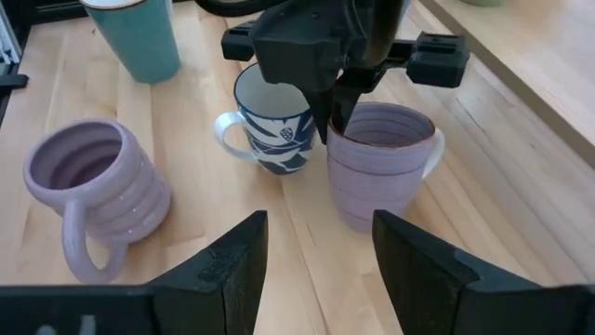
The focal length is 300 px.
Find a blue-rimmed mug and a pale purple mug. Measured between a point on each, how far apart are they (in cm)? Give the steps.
Blue-rimmed mug: pixel (271, 101), depth ≈ 29.7 cm
Pale purple mug: pixel (77, 173), depth ≈ 28.6 cm
Offset in the image plane ≈ 19.7 cm
Depth offset = 29.7 - 28.6 = 1.1 cm
Total distance = sqrt(offset in the image plane^2 + depth offset^2) = sqrt(19.7^2 + 1.1^2) = 19.7 cm
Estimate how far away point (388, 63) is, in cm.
21.5
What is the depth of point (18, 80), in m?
0.443
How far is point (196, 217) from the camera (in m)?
0.326
